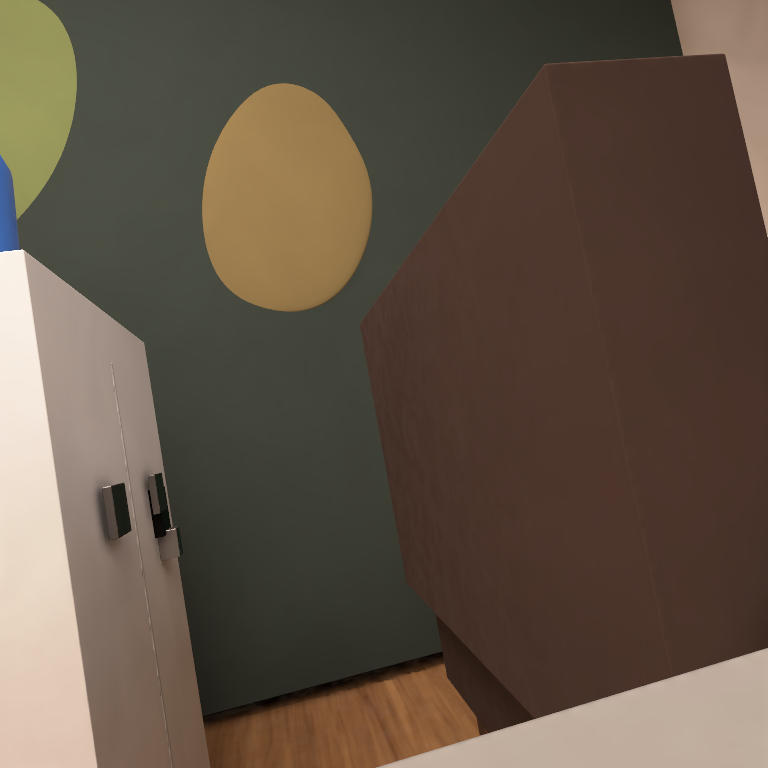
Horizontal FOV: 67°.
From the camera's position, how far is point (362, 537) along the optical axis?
6.005ft

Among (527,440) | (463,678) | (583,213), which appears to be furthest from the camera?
(463,678)

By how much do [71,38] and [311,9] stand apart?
777 mm

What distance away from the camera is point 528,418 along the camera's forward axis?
1.368 feet

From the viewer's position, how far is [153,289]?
178.8cm

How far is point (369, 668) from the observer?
1794 millimetres

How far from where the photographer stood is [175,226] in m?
1.820

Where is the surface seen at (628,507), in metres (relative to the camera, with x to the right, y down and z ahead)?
(0.133, 0.067, 0.314)

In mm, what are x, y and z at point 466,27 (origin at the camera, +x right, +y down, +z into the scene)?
(297, -1284, 2081)

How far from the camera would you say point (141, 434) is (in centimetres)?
122.5

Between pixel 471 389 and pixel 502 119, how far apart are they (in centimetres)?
185.0

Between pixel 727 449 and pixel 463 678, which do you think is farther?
pixel 463 678

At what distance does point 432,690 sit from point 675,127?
67.90 inches

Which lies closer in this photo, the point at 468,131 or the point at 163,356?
the point at 163,356

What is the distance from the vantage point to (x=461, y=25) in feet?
6.816

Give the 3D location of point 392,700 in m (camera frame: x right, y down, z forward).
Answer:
(0.025, 0.923, 1.685)

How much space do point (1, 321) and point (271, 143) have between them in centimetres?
137.1

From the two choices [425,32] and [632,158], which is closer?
[632,158]

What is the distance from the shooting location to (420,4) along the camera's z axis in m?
2.056

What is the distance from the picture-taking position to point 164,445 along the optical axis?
5.736 feet

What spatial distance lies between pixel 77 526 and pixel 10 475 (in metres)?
0.108

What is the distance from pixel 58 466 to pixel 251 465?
3.498 feet

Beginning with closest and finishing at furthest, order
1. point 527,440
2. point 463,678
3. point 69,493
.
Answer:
point 527,440, point 69,493, point 463,678
